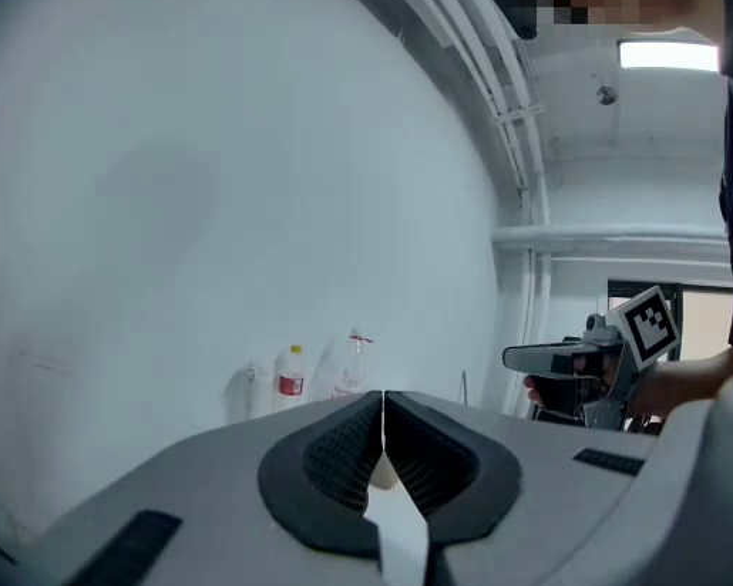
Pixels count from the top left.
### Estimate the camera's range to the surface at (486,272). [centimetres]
around 171.9 cm

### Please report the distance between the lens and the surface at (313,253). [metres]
around 0.617 m

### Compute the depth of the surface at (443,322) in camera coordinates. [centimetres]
around 119.4 cm

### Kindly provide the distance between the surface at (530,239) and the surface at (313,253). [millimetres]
around 1954 mm

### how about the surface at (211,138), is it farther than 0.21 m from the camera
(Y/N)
Y

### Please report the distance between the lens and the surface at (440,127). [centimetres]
around 109.9 cm

